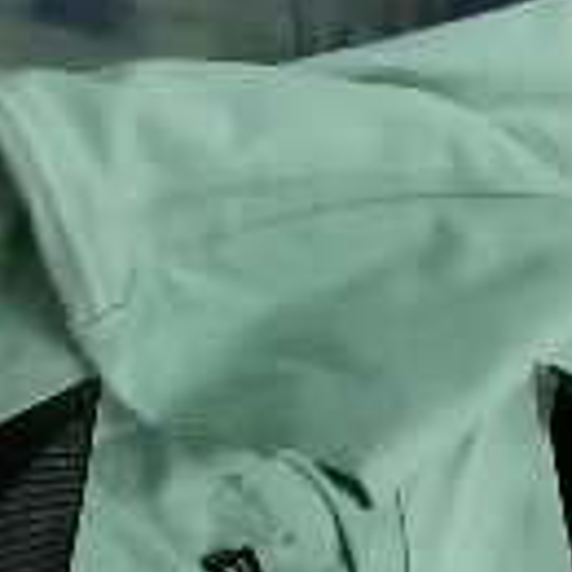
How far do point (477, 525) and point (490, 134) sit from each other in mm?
145

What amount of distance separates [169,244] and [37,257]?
0.039m

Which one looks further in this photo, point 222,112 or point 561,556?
point 561,556

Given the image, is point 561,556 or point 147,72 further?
point 561,556

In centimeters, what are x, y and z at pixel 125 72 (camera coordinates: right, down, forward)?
(-4.4, -5.9, 29.1)

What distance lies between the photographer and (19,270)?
0.943 feet

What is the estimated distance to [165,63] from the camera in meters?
0.295

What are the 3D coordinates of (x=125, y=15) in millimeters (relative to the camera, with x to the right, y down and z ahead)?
(-44, -75, 290)

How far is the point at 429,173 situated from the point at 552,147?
0.161 feet

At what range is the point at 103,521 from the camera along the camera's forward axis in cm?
31.6

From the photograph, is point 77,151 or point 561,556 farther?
point 561,556

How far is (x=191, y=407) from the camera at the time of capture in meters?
0.318

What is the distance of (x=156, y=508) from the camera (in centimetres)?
32.1

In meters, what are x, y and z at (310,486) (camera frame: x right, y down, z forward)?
(0.008, 0.064, 0.338)

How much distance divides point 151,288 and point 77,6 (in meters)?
0.082

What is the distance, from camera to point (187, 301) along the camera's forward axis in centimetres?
31.5

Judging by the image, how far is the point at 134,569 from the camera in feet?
1.063

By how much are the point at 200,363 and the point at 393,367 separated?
61 mm

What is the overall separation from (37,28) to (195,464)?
0.443 ft

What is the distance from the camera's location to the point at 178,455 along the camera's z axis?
1.051ft

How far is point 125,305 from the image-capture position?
0.301 metres
